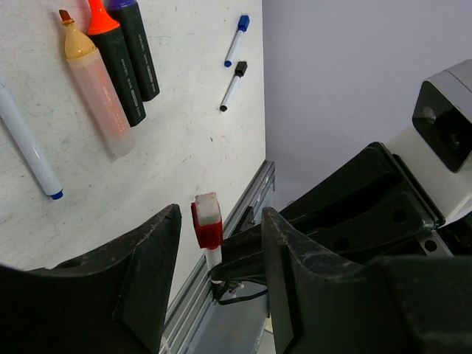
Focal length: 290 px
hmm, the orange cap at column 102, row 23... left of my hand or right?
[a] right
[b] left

[b]

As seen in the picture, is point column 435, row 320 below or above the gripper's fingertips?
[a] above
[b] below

[b]

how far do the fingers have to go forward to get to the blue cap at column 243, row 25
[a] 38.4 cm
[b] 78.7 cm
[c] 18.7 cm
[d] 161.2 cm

[a]

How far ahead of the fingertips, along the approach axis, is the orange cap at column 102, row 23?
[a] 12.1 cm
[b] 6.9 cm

[a]

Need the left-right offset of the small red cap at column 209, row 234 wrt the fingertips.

Left by 0.4 cm

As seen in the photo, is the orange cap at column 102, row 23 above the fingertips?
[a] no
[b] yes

[b]

